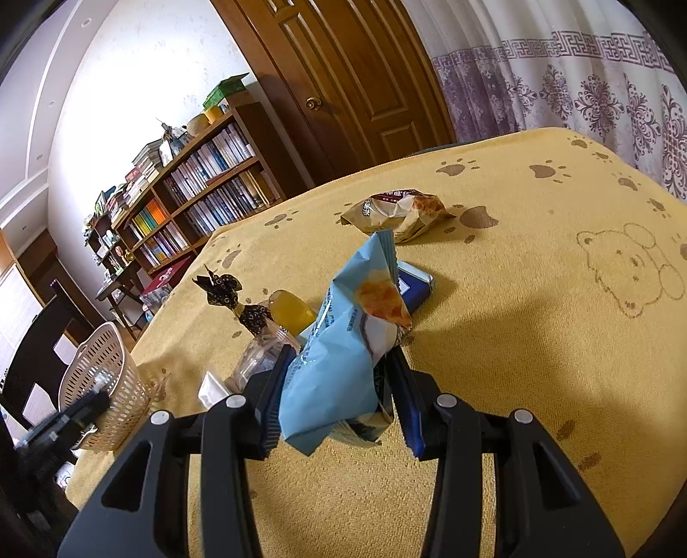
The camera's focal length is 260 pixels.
Is the yellow cloth near (537,344) at less than 0.3 metres from the camera? Yes or no?

Yes.

Checking: how far is the spot at pixel (288,500) from my camera right now?

Approx. 0.124 metres.

For my depth test, please say which of the spot at pixel (403,155) and the spot at pixel (291,329) is the farther object.

The spot at pixel (403,155).

Camera-to-spot at pixel (498,282) range?

Approx. 0.177 metres.

So how far away from us is the spot at pixel (523,185) in this picture?

Approx. 0.243 metres.

camera to the spot at pixel (153,263) distance pls

Approx. 1.880 metres.

Tell me how far it is between the spot at pixel (162,105) and the yellow cloth near (537,344).

Approx. 1.995 metres.

